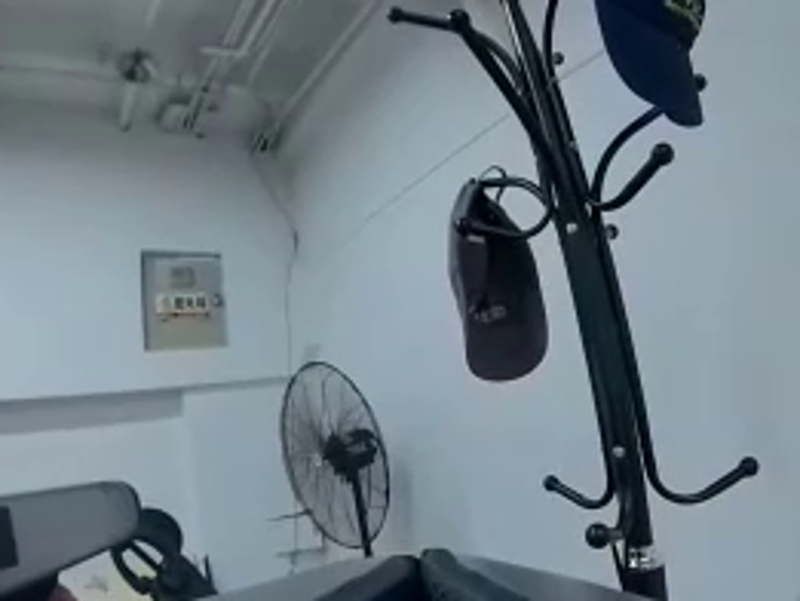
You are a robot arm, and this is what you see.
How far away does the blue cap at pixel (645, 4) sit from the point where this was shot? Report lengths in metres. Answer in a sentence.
The blue cap at pixel (645, 4) sits about 0.363 metres away.
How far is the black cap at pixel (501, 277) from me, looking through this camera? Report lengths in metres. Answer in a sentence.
It's about 0.726 metres away.
